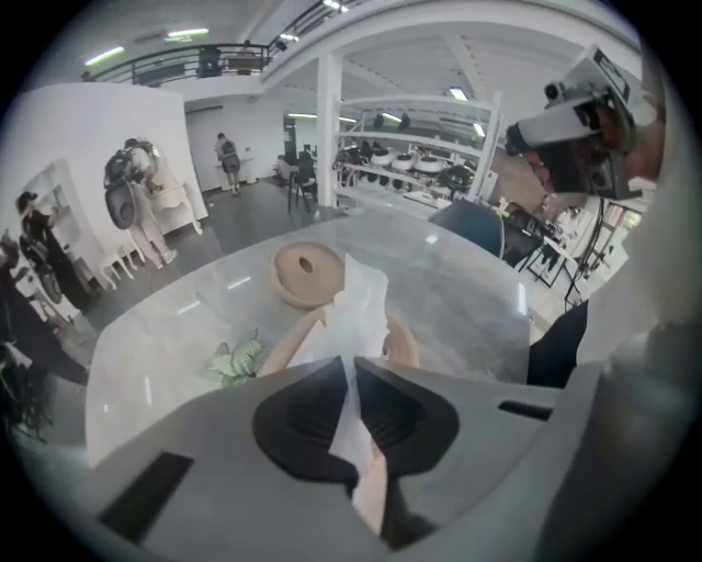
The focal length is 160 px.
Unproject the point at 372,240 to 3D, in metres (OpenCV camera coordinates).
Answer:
(0.069, -0.112, 0.502)

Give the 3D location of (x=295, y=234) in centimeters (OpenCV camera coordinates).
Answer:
(-17.7, -13.9, 51.4)

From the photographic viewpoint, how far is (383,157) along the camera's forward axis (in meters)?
1.725

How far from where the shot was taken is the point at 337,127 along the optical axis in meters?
1.933

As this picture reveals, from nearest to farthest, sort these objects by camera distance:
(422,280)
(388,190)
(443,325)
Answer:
1. (443,325)
2. (422,280)
3. (388,190)

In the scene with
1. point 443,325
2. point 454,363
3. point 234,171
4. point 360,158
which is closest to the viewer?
point 454,363

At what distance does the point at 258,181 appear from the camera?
4.264 meters

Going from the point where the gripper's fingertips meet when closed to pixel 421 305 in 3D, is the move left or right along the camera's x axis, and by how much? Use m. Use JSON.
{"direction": "right", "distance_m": 0.138}

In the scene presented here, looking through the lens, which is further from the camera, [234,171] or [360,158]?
[234,171]

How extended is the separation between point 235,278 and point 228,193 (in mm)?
4682

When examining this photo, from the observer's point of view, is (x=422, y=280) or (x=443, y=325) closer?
(x=443, y=325)

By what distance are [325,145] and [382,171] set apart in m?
1.052

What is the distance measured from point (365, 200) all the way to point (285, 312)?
228.8 centimetres

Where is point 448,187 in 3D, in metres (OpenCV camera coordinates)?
(0.951, -0.873, 1.350)

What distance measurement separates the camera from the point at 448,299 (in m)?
0.334

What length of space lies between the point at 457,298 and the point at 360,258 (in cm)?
25.7

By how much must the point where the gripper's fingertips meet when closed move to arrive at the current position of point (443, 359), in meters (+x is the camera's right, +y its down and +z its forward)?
(0.145, 0.082, 0.123)

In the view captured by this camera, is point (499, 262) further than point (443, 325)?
Yes

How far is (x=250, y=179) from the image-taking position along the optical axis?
13.394ft

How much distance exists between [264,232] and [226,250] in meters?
0.561

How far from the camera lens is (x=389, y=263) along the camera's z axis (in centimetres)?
41.6

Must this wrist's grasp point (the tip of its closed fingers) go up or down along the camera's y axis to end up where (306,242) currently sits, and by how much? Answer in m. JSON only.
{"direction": "up", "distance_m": 0.142}

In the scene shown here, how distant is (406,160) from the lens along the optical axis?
5.213 ft

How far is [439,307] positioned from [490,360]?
0.467ft

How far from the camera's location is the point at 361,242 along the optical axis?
1.615 ft

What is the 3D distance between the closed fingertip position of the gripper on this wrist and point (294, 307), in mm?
212

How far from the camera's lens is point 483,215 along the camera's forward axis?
0.704m
